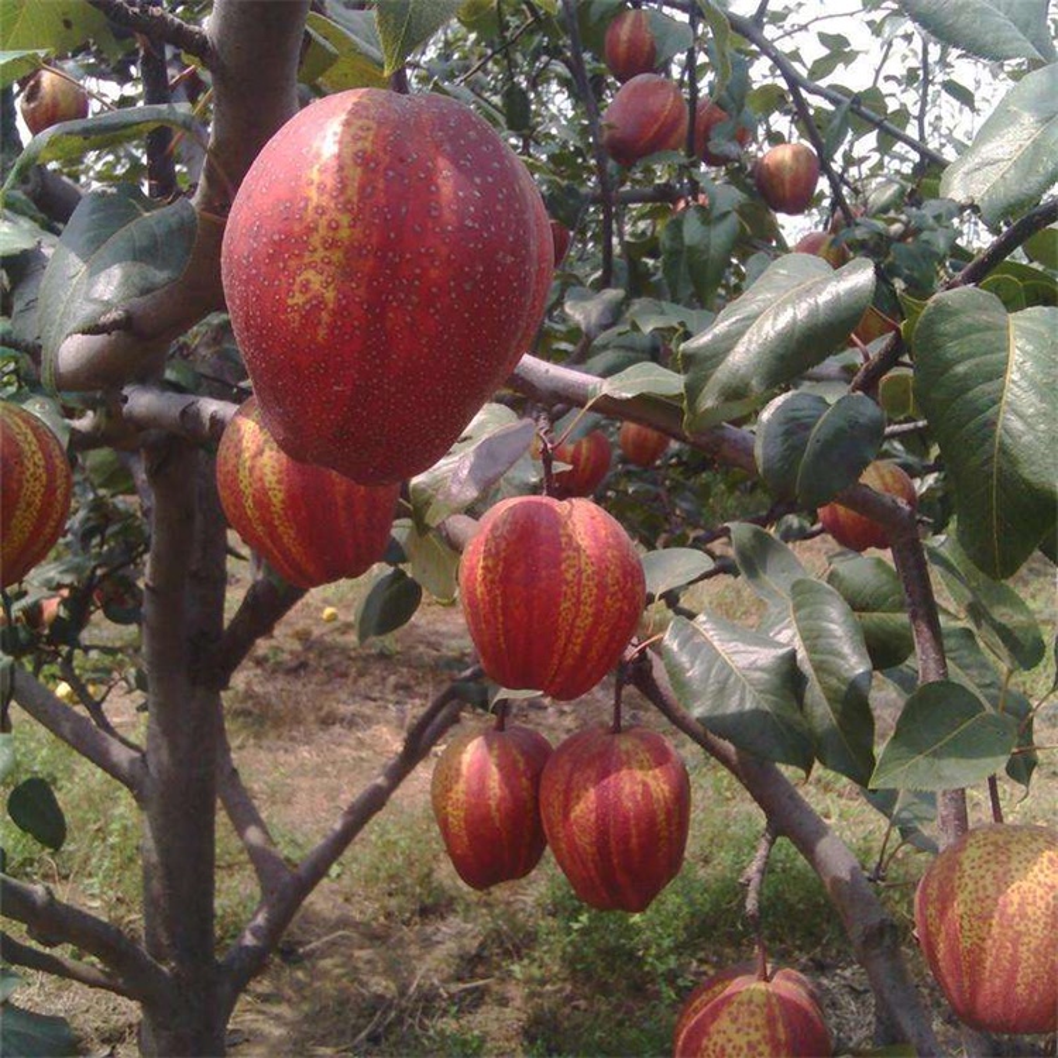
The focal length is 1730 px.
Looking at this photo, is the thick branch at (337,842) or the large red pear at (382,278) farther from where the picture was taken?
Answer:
The thick branch
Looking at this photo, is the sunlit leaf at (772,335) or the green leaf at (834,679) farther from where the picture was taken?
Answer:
The green leaf
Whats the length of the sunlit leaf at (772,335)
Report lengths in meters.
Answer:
Around 0.087 m
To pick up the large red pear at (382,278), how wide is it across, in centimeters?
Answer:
Around 9.3 cm
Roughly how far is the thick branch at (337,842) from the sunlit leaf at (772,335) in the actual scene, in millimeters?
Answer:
Around 723 mm
